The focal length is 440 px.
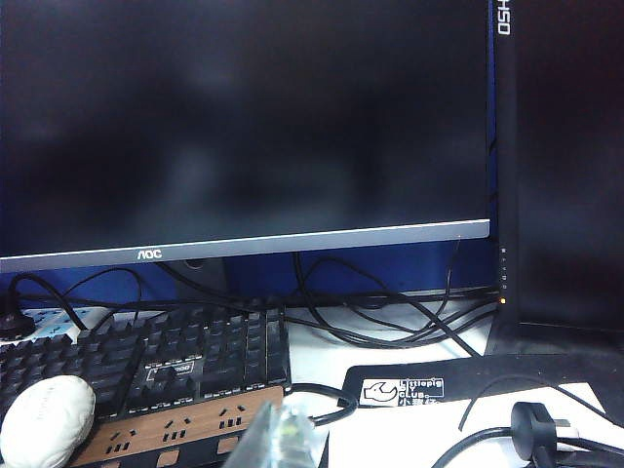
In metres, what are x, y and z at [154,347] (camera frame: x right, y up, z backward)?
(-0.161, -0.113, -0.438)

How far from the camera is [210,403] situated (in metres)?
0.36

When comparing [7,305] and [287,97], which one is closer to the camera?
[287,97]

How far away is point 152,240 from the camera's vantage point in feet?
1.37

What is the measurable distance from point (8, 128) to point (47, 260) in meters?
0.13

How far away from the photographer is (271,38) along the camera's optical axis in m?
0.35

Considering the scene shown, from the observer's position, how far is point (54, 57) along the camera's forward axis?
1.226 ft

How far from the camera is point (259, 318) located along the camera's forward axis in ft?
1.50

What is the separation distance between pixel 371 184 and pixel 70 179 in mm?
274

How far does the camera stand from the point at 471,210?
38.3 centimetres

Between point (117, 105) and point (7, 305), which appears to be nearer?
point (117, 105)

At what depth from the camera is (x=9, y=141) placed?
401mm

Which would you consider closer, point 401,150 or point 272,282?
point 401,150

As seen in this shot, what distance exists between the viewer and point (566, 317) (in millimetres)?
413

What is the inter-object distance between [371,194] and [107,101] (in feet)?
0.79

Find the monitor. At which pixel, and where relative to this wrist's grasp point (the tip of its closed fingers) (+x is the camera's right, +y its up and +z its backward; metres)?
(245, 117), offset (-0.052, 0.134, -0.279)

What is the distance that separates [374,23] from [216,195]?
7.63 inches

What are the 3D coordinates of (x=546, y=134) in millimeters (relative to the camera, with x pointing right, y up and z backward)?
(185, 80, -360)
